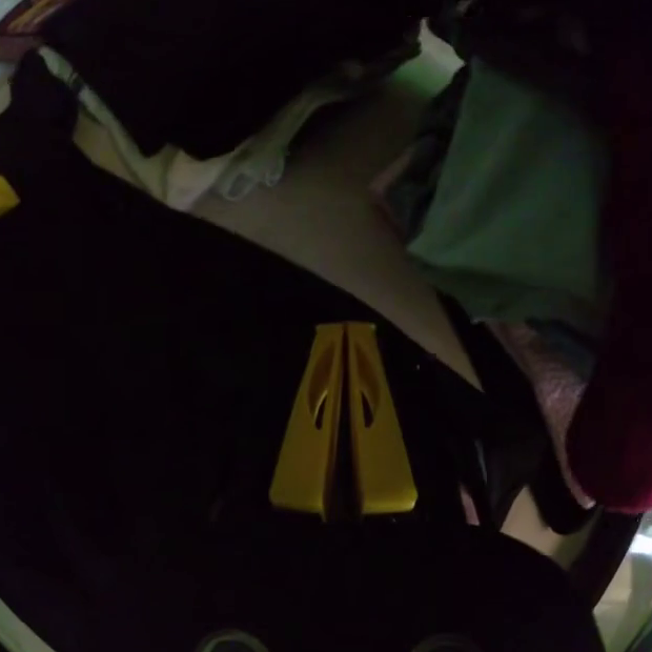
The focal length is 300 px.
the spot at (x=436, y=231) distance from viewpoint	5.7 inches.
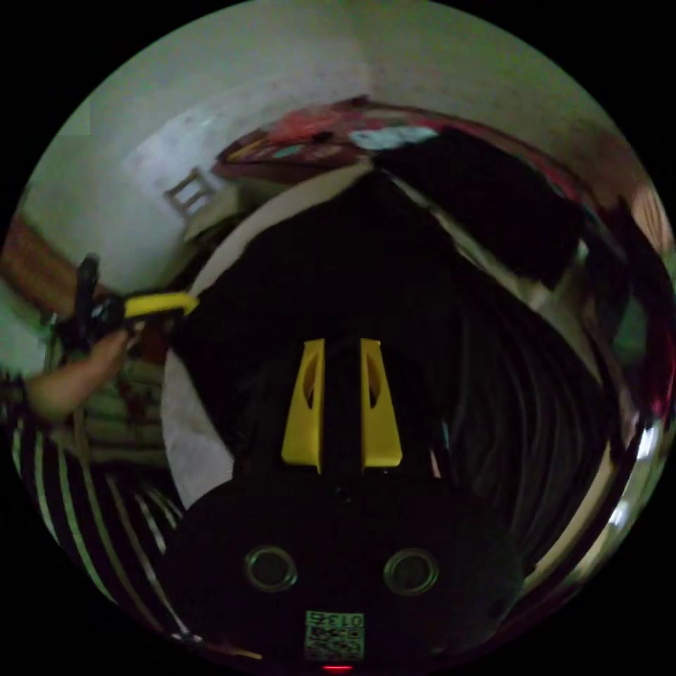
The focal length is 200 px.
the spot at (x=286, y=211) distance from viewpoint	17.9 inches.
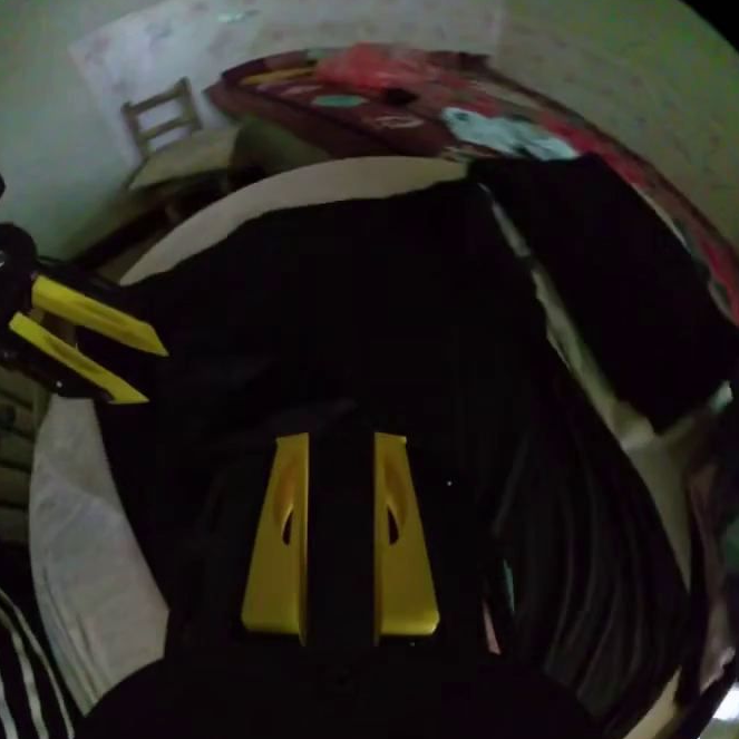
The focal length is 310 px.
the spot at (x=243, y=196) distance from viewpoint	20.4 inches.
